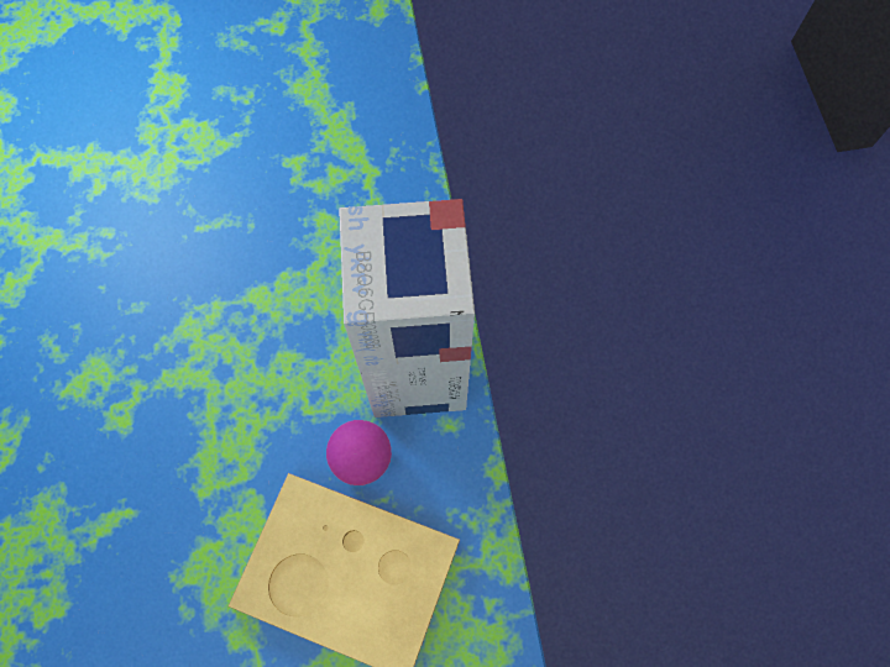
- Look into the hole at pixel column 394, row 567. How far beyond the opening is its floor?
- approximately 0.2 inches
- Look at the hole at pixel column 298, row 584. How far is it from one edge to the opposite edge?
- approximately 2.0 inches
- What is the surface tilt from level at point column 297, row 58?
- approximately 0 deg
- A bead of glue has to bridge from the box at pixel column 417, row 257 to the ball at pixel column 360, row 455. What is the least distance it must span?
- approximately 0.5 inches
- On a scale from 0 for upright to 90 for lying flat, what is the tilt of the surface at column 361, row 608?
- approximately 90 deg
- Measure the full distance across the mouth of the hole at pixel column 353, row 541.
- approximately 0.7 inches
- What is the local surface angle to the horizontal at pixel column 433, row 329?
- approximately 90 deg
